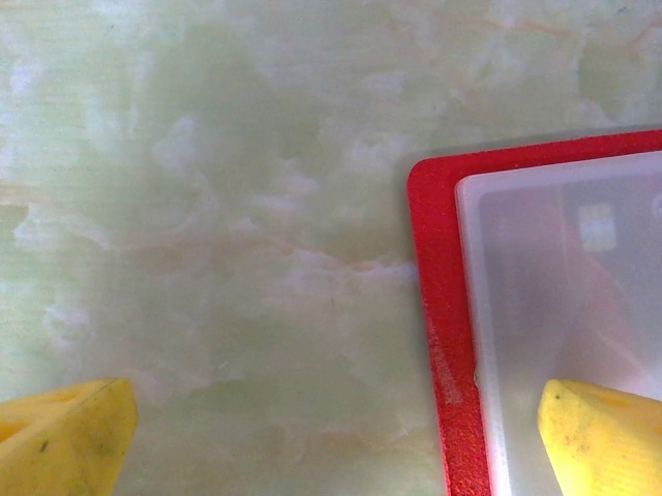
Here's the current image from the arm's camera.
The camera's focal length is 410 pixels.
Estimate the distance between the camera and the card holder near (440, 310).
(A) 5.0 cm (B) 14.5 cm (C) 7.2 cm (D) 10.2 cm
(D)

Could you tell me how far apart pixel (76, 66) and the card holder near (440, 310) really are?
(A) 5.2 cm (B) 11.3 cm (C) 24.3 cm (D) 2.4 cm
(B)

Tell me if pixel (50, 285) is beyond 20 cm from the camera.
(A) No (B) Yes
(A)

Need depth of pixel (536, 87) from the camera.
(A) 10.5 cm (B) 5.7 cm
(A)

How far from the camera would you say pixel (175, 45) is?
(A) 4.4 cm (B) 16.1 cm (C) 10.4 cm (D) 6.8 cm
(C)

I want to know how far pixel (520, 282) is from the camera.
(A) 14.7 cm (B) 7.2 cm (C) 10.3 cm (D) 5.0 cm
(C)

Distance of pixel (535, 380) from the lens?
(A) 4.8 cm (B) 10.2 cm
(B)

